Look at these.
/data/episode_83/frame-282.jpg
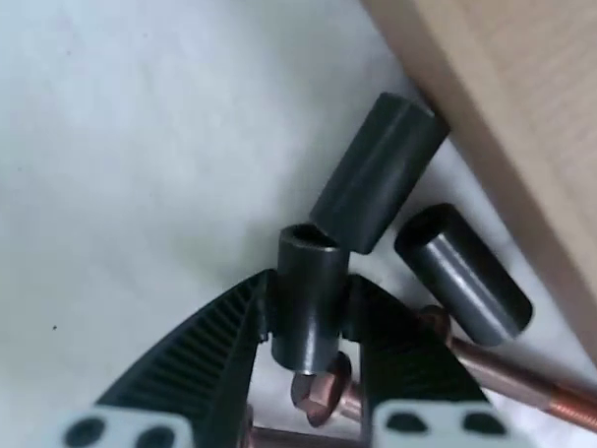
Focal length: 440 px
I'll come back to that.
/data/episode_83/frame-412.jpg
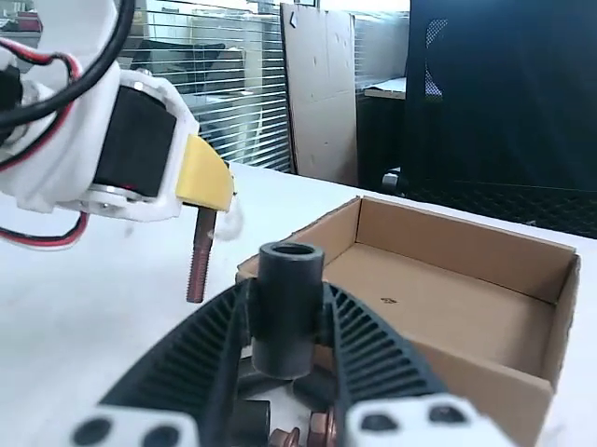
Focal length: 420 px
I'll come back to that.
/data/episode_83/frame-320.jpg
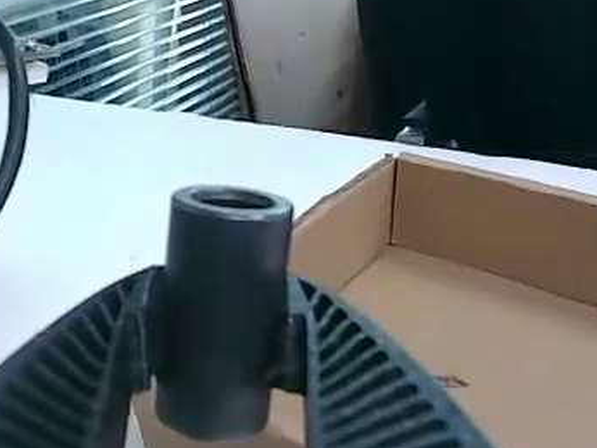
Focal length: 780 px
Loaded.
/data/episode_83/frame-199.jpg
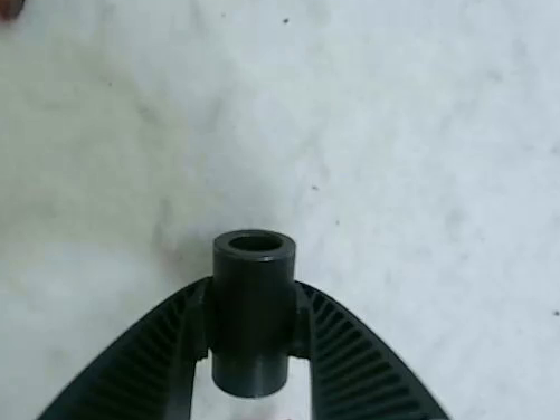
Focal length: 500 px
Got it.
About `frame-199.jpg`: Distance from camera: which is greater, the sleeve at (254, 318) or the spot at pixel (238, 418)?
the spot at pixel (238, 418)
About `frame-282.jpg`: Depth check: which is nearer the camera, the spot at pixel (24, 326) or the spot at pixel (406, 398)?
the spot at pixel (406, 398)
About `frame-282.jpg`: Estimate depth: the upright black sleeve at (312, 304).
11.0 centimeters
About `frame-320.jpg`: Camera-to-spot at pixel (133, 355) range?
11.4 centimeters
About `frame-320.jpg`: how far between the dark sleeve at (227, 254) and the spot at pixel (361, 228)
21.1 centimeters
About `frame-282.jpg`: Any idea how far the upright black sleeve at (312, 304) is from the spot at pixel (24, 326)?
8.3 centimeters
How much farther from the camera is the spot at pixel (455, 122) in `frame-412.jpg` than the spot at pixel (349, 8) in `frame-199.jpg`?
52.6 centimeters
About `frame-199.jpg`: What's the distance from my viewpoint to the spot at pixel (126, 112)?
12.7 centimeters
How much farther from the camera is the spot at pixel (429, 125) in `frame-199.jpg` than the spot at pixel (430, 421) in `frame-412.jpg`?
5.6 centimeters
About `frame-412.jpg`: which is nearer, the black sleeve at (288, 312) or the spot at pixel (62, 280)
the black sleeve at (288, 312)
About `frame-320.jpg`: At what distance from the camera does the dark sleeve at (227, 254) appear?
11.5 centimeters
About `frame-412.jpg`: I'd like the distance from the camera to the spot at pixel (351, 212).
34.0 centimeters
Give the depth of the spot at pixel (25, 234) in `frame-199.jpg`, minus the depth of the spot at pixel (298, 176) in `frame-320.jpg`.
-30.8 centimeters
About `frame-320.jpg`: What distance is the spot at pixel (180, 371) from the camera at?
12.3 centimeters
